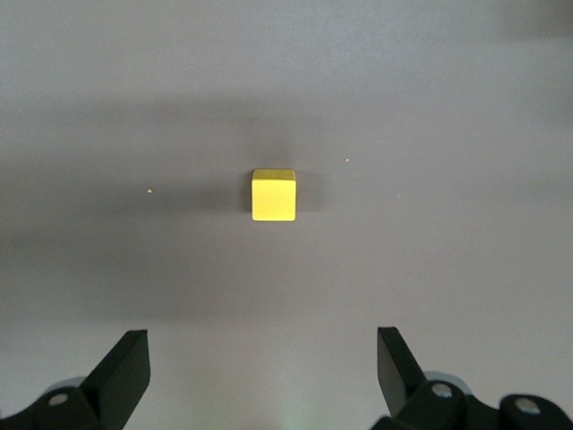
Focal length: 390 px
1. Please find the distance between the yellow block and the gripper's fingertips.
It measures 281 mm.
